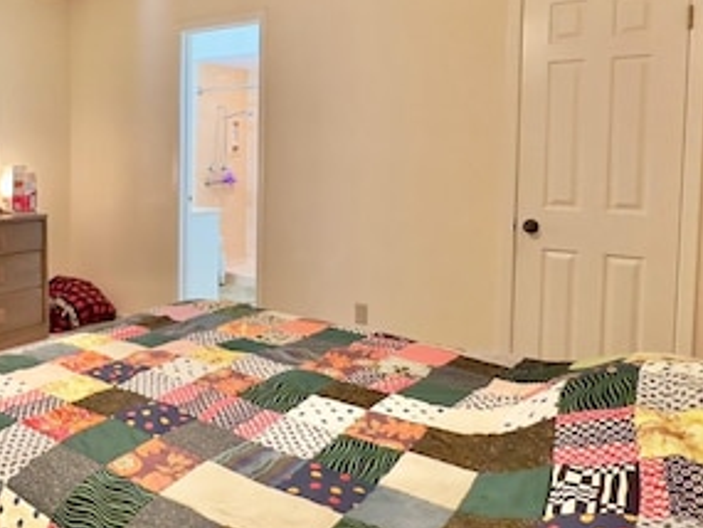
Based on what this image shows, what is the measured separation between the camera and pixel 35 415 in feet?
4.67

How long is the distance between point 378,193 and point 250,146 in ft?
10.7

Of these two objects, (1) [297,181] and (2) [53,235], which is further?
(2) [53,235]

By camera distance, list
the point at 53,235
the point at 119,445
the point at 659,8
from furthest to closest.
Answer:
the point at 53,235, the point at 659,8, the point at 119,445

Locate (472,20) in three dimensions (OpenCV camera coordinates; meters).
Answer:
(0.53, -1.17, 3.16)

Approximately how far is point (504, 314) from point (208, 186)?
141 inches

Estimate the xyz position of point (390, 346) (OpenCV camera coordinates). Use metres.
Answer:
(0.09, 0.24, 2.14)

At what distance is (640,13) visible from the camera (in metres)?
2.92

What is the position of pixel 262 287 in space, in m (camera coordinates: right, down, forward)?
(-0.57, 0.12, 3.85)

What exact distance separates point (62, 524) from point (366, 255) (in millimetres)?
2541

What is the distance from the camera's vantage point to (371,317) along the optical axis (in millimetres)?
3630

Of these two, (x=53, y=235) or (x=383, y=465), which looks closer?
(x=383, y=465)

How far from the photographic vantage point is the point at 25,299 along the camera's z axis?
3.81 meters

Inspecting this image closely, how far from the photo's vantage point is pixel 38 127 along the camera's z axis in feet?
13.6

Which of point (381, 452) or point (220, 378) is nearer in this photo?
point (381, 452)

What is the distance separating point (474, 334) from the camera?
3412 mm

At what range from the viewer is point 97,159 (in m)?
4.35

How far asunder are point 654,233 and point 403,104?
1207 millimetres

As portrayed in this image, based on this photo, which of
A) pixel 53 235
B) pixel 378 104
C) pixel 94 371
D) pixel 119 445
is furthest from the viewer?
pixel 53 235

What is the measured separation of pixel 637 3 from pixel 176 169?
2.62 metres

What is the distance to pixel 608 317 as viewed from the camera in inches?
126

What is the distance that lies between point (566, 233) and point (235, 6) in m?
2.17

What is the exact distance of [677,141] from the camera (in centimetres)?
295
